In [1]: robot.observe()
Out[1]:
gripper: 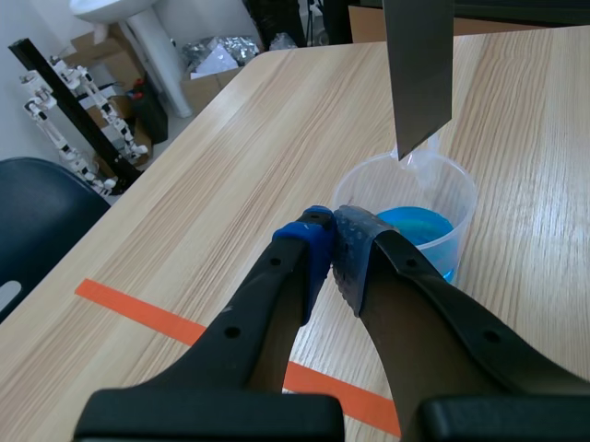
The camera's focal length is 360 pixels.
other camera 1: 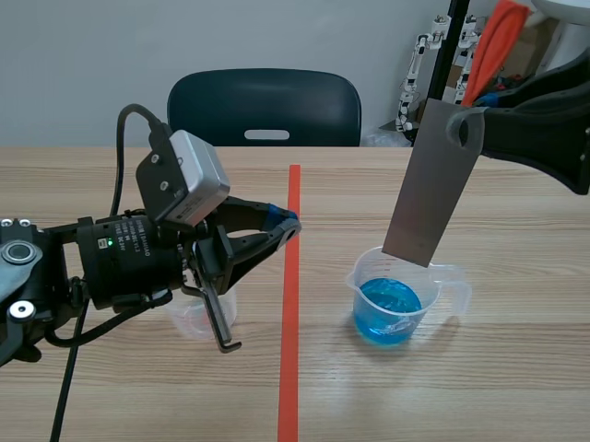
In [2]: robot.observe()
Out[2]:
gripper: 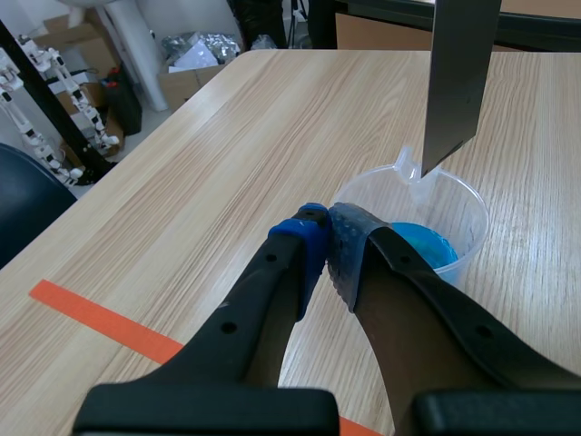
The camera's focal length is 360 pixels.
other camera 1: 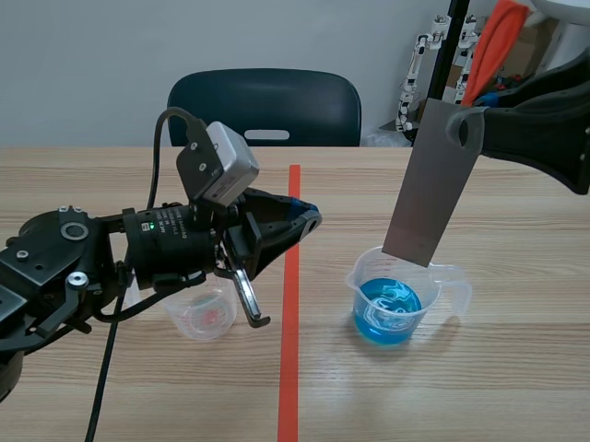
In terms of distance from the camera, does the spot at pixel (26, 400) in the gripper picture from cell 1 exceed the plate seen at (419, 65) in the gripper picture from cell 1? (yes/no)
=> Yes
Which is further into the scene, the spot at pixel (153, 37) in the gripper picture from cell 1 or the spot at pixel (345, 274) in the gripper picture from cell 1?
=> The spot at pixel (153, 37) in the gripper picture from cell 1
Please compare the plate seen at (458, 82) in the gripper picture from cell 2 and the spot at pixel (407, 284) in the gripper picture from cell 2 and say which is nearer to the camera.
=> The spot at pixel (407, 284) in the gripper picture from cell 2
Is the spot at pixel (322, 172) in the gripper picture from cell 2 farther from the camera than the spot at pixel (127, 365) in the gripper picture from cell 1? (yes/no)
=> Yes
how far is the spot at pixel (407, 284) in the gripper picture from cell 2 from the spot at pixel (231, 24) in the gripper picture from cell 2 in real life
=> 2.540 meters
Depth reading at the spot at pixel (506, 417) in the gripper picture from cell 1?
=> 0.041 meters
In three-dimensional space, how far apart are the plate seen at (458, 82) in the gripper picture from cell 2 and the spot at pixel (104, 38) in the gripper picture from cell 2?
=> 2.500 meters
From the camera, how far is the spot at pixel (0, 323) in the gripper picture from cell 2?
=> 0.326 meters
